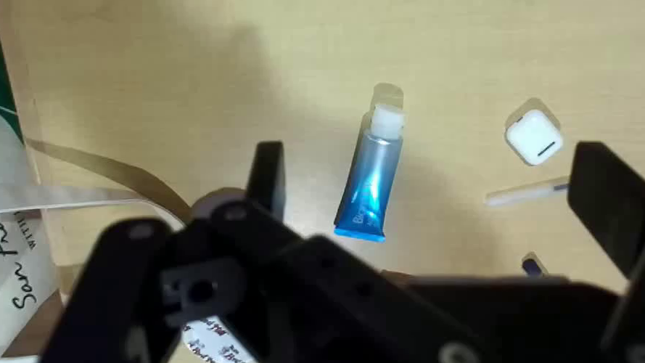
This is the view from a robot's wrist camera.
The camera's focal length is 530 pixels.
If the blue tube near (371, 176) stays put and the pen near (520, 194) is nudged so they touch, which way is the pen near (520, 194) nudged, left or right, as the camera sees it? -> left
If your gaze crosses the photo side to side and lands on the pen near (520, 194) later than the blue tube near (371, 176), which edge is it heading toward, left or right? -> right
